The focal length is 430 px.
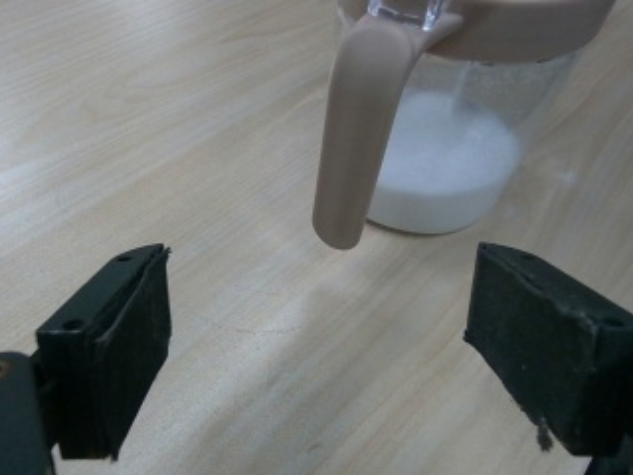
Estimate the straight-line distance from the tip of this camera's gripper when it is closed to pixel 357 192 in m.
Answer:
0.025

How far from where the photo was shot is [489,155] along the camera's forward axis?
15.2 centimetres

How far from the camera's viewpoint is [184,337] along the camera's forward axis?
0.145 meters

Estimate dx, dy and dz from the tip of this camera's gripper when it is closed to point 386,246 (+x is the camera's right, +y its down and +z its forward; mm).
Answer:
(26, -4, 62)

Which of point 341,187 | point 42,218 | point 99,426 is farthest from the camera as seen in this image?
point 42,218

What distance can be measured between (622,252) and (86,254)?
21.5 cm

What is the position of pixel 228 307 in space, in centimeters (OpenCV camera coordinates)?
(-3.2, 2.5, 15.3)

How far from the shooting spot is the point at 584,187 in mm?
205

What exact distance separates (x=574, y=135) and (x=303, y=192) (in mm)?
146

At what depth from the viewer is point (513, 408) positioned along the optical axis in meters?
0.138

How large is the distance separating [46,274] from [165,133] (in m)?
0.090

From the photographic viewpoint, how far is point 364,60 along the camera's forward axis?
0.101m

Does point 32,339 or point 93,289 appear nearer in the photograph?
point 93,289

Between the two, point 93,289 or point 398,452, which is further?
point 398,452

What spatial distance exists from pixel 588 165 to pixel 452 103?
0.121 metres

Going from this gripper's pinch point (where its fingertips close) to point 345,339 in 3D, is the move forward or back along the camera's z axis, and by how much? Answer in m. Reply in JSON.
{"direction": "forward", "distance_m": 0.035}

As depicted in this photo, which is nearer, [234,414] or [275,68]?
[234,414]

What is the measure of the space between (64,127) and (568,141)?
25.6cm

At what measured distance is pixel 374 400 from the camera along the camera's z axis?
0.137m

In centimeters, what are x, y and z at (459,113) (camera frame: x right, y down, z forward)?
(4.4, -3.8, 13.6)

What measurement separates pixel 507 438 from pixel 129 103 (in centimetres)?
22.5

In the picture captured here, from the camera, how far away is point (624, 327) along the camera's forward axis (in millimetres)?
66

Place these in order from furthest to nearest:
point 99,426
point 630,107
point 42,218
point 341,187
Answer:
point 630,107 → point 42,218 → point 341,187 → point 99,426

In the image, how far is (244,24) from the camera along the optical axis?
284 millimetres

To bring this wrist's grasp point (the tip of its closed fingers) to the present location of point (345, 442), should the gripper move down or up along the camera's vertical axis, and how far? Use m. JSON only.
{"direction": "down", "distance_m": 0.053}

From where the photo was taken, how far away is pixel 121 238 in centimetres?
16.9

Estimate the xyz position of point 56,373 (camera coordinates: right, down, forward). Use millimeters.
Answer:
(-40, 21, 64)
